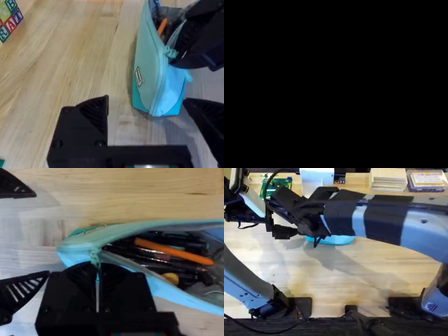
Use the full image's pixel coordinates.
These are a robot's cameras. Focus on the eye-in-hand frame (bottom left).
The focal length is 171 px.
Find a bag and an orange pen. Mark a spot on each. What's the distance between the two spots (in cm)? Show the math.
Bag: pixel (155, 261), depth ~ 23.7 cm
Orange pen: pixel (173, 250), depth ~ 23.0 cm
Difference in the image plane ~ 2.7 cm
Depth difference = 23.7 - 23.0 = 0.7 cm
Total distance = sqrt(difference in the image plane**2 + depth difference**2) = sqrt(2.7**2 + 0.7**2) = 2.8 cm
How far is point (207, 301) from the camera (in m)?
0.210
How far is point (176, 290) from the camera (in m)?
0.199
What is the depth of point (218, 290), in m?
0.218
